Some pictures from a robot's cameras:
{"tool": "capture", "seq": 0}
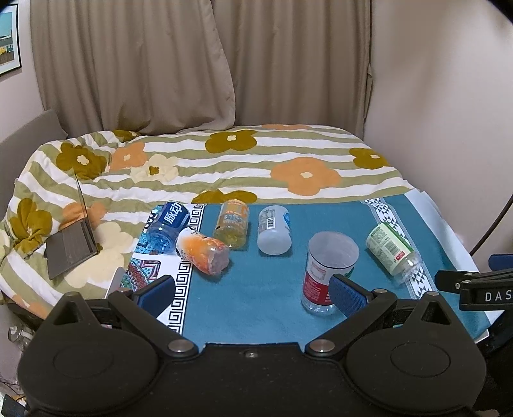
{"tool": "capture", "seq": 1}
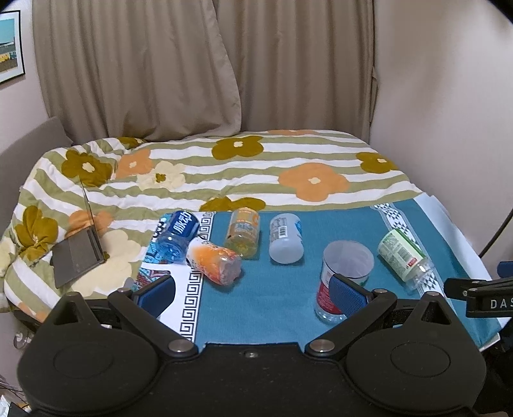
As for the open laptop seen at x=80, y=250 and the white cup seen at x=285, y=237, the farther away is the open laptop.
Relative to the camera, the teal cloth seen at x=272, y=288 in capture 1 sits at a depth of 38 cm.
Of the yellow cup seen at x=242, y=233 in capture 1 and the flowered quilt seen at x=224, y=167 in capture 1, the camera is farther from the flowered quilt.
